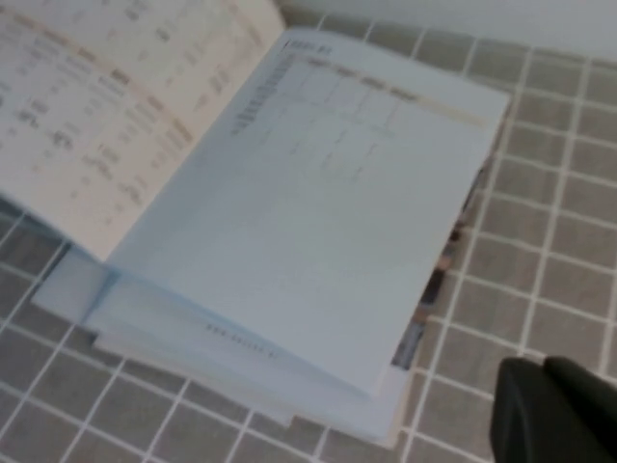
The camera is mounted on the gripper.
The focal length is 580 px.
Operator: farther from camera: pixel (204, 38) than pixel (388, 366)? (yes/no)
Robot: yes
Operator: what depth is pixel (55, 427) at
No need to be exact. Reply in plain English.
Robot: Roughly 381 millimeters from the viewpoint.
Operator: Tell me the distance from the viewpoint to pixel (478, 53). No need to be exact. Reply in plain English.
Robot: 536 millimeters from the camera.
